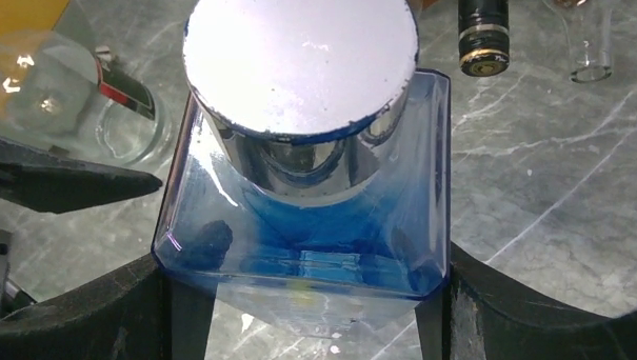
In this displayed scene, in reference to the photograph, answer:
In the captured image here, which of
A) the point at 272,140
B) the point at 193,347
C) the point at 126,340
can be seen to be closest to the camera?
the point at 272,140

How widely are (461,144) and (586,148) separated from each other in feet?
0.334

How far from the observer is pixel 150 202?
19.28 inches

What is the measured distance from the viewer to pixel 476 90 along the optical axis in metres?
0.411

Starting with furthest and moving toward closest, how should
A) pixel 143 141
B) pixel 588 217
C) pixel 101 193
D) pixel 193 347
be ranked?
pixel 143 141 > pixel 588 217 > pixel 101 193 > pixel 193 347

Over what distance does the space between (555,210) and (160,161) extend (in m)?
0.389

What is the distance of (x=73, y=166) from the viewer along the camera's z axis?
212 millimetres

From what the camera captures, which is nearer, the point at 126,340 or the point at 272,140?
the point at 272,140

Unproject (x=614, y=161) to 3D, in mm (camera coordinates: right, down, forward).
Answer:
(243, -15, 363)

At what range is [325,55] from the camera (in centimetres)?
6.3

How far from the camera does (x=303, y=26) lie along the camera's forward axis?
0.213 feet

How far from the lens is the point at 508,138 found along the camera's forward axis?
0.393 metres

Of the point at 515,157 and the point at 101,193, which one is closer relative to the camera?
the point at 101,193

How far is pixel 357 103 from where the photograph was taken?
0.200ft

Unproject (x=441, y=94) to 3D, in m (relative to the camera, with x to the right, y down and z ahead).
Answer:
(0.028, -0.020, 0.103)

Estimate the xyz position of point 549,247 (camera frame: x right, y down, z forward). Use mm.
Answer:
(188, 55, 364)

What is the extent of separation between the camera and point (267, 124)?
6.1 cm

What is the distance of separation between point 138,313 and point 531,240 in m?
0.352

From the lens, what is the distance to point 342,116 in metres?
0.060

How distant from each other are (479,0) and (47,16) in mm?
405

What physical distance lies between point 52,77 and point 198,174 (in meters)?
0.355

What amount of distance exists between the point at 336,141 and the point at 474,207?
353mm
